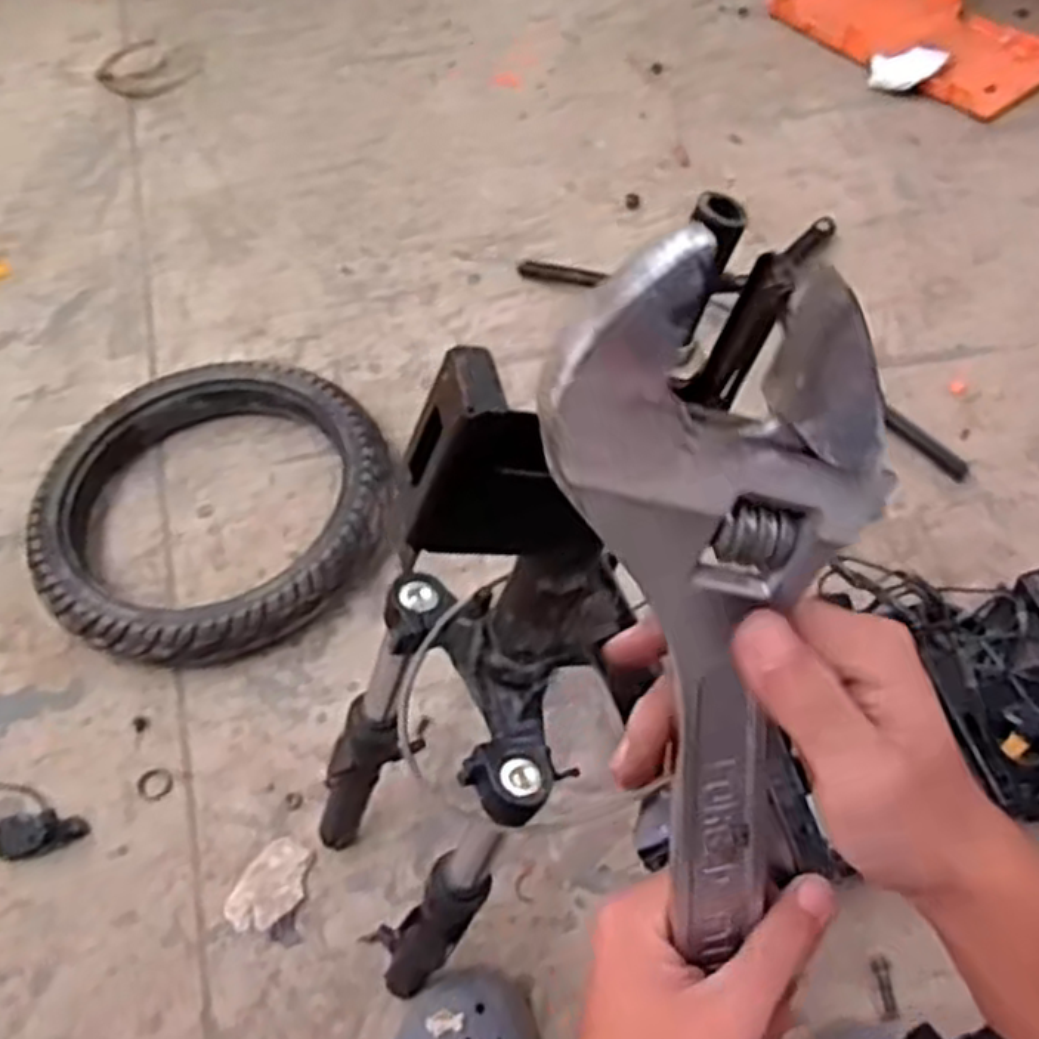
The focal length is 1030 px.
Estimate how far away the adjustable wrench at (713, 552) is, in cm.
30.5
